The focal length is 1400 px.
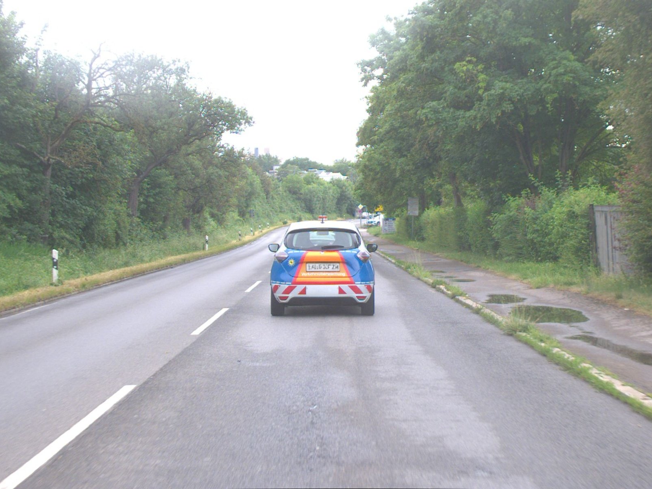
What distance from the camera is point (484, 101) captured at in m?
47.2

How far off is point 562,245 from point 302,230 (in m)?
18.0

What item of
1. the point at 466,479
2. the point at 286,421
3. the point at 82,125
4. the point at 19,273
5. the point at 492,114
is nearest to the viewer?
the point at 466,479

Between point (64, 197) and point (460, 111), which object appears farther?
point (64, 197)

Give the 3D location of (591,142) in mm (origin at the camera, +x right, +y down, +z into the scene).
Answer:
(9719, -3731, 51052)

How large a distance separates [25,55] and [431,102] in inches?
584

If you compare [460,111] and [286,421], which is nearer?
[286,421]

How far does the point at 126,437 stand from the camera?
1025 cm

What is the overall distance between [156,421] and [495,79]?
119 feet

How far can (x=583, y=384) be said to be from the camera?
13904 mm

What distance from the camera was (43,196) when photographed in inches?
1990

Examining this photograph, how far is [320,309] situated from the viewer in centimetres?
2168

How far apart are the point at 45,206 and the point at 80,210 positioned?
2.59 metres

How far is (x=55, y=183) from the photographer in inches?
1992

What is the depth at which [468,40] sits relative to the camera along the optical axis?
51.6 m

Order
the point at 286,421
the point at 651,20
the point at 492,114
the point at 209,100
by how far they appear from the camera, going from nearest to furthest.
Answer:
the point at 286,421 → the point at 651,20 → the point at 492,114 → the point at 209,100

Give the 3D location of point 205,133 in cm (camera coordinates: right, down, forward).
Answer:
(-628, -572, 7263)

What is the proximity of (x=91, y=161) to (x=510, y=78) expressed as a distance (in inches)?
656

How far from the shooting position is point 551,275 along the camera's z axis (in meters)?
34.5

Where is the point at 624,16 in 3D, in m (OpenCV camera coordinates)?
(5.15, -3.90, 24.00)

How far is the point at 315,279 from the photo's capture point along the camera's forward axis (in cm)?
2167

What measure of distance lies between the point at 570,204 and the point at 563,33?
8.55 meters

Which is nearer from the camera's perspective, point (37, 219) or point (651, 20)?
point (651, 20)
